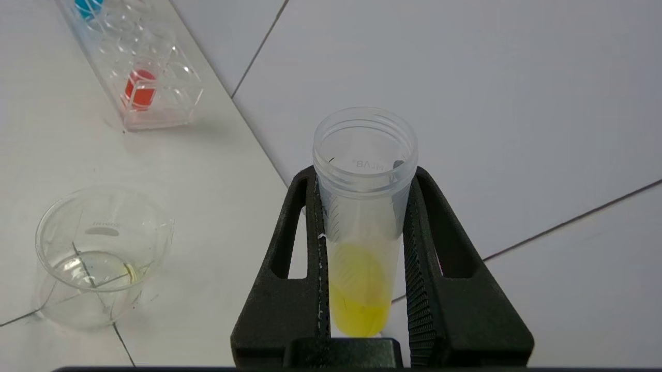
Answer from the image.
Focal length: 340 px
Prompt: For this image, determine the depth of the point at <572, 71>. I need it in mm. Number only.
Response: 277

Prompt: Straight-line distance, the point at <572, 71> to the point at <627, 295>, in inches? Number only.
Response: 7.9

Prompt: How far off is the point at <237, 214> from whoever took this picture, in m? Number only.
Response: 0.428

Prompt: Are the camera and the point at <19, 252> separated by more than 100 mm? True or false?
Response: True.

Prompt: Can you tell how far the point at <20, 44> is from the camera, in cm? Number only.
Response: 37.6

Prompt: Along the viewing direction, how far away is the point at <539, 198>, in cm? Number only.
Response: 31.5

